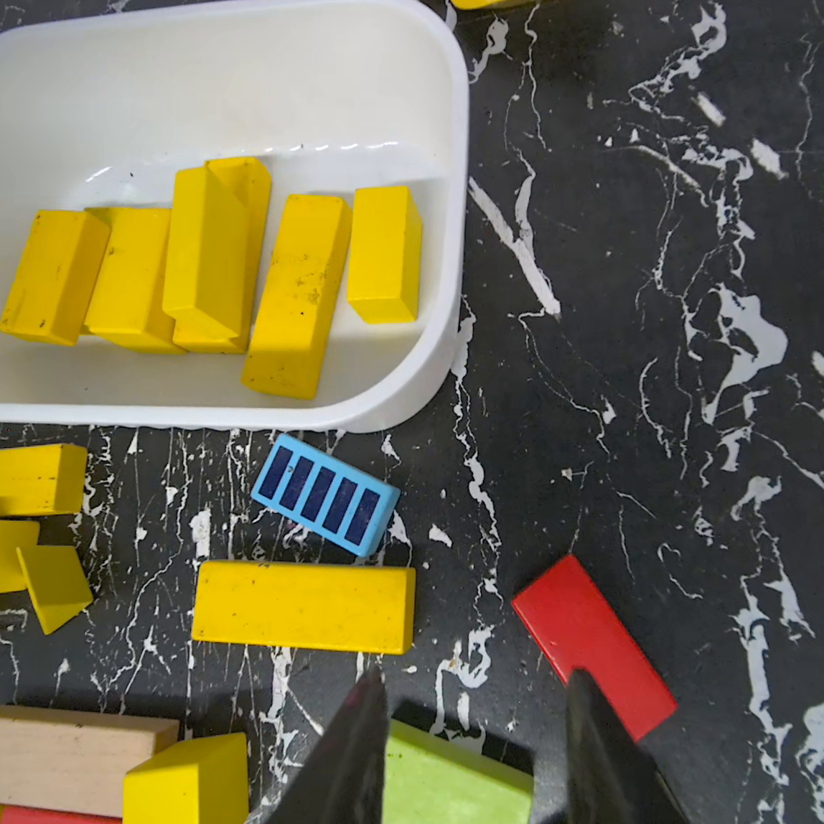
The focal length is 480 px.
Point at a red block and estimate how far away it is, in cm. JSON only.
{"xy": [591, 642], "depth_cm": 17.7}
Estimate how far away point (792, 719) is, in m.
0.176
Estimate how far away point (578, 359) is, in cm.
21.4
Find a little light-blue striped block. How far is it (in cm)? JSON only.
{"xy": [326, 494], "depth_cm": 20.3}
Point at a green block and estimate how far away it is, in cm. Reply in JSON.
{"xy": [453, 792], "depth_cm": 17.3}
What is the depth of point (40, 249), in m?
0.227
